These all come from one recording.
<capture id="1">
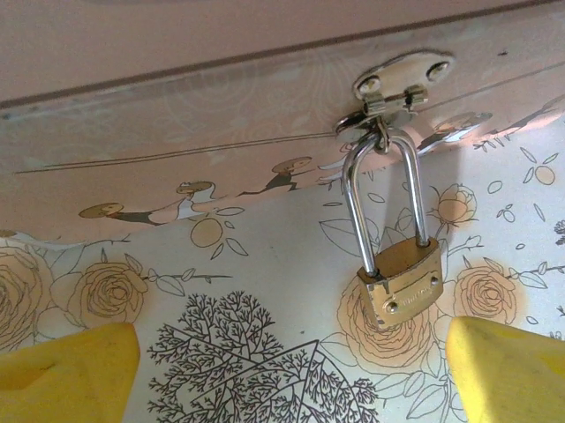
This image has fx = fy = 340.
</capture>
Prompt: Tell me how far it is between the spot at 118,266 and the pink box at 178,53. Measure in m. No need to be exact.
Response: The spot at 118,266 and the pink box at 178,53 are 0.10 meters apart.

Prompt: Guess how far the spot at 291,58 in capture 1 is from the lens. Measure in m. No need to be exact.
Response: The spot at 291,58 in capture 1 lies at roughly 0.06 meters from the camera.

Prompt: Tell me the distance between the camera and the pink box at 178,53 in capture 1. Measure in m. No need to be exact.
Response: The camera sees the pink box at 178,53 in capture 1 at a depth of 0.06 meters.

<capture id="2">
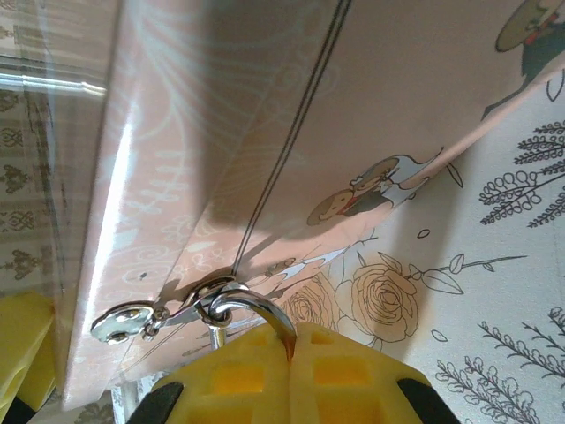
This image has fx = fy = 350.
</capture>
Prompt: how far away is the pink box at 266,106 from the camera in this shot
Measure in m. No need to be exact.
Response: The estimated depth of the pink box at 266,106 from the camera is 0.05 meters.

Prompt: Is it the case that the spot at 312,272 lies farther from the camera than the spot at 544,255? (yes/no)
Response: Yes.

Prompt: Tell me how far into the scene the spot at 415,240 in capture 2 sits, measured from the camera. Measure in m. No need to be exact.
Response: The z-distance from the camera to the spot at 415,240 in capture 2 is 0.10 meters.

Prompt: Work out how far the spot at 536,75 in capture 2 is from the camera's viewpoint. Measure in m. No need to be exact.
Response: The camera depth at the spot at 536,75 in capture 2 is 0.07 meters.

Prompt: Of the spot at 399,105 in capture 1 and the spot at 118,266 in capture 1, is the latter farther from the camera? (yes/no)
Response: Yes.

